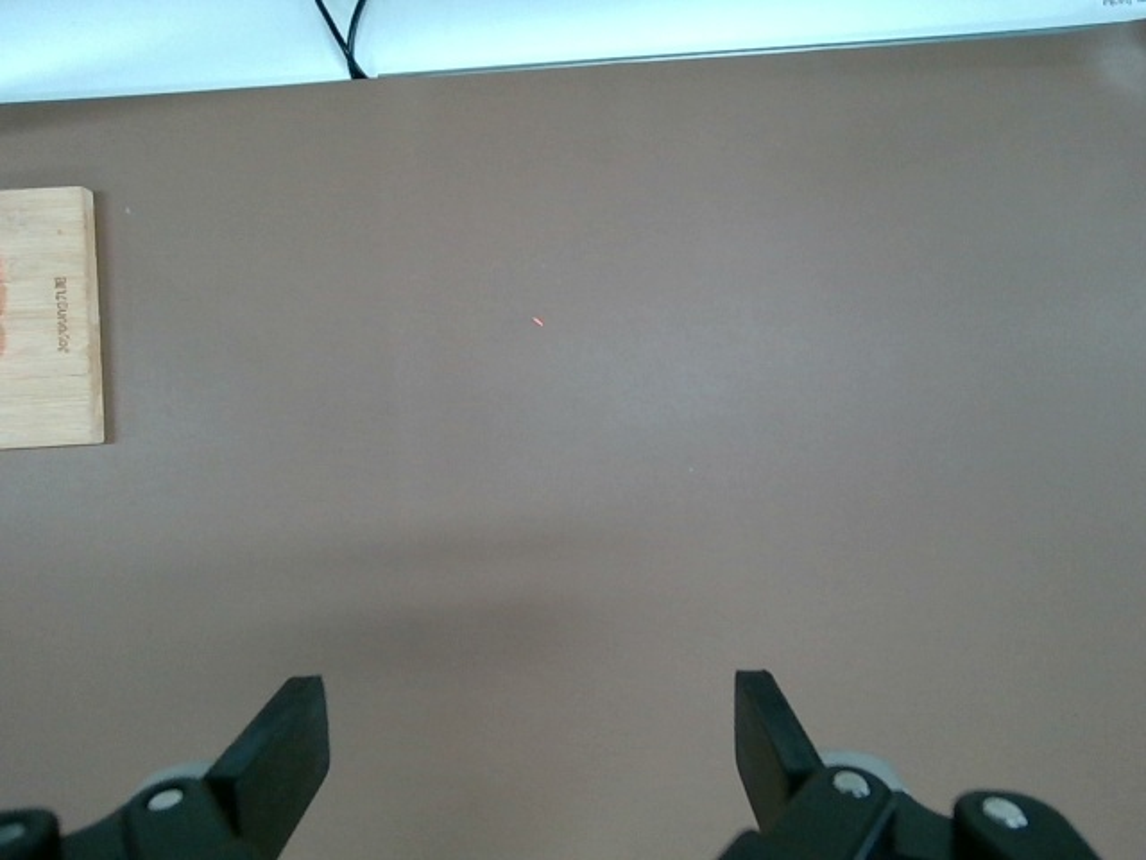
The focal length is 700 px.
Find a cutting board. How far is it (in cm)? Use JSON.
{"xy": [49, 318], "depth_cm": 63.3}
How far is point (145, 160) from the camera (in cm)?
65.1
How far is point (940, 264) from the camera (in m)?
0.639
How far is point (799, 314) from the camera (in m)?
0.640
